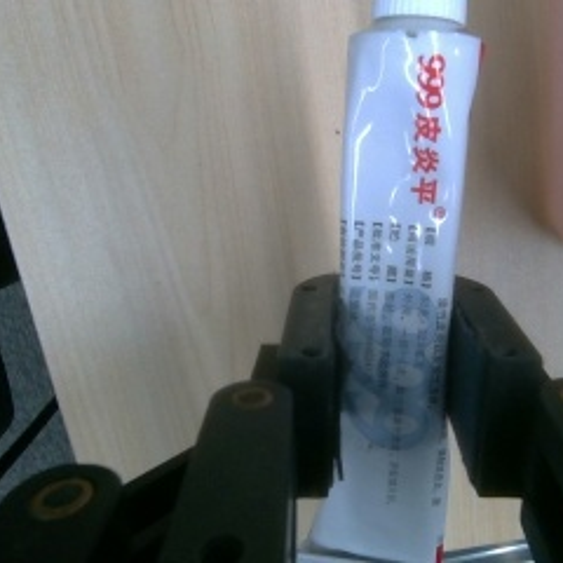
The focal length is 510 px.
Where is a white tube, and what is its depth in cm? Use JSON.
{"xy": [416, 52], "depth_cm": 6.5}
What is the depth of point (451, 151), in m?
0.07
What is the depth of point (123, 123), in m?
0.18
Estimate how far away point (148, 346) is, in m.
0.20
